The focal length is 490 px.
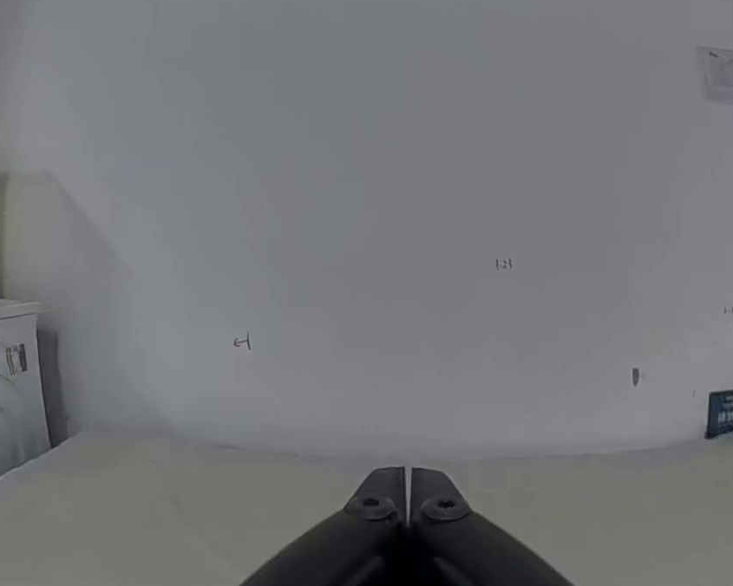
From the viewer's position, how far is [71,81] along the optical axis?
127.2 cm

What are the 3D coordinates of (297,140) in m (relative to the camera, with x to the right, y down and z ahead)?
(-0.173, -0.372, 1.172)

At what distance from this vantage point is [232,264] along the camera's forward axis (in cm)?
121.6

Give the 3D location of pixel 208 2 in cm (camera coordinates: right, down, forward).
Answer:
(-46.2, -80.1, 118.6)

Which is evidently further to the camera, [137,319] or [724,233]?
[137,319]

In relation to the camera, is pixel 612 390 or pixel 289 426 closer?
pixel 612 390

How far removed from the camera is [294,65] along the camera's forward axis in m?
1.161

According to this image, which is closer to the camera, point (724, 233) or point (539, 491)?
point (539, 491)

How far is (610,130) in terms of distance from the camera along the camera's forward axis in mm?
1058

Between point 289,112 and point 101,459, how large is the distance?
944mm

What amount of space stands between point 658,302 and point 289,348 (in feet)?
3.004

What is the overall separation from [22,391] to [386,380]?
0.973m

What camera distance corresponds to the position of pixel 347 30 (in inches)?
44.70

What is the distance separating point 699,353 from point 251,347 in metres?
1.134

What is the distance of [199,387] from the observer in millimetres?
1248

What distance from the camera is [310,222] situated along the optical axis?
1.180 meters

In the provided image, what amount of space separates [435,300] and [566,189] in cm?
40.9

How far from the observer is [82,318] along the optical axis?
4.264ft

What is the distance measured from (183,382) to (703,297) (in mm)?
1362

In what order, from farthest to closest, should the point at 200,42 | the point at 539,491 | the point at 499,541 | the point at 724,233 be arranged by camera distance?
the point at 200,42
the point at 724,233
the point at 539,491
the point at 499,541

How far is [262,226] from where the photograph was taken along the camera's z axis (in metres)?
1.198

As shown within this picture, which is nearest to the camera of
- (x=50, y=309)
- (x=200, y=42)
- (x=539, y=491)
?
(x=539, y=491)

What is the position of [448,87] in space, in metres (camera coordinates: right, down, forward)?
(0.192, -0.497, 1.110)
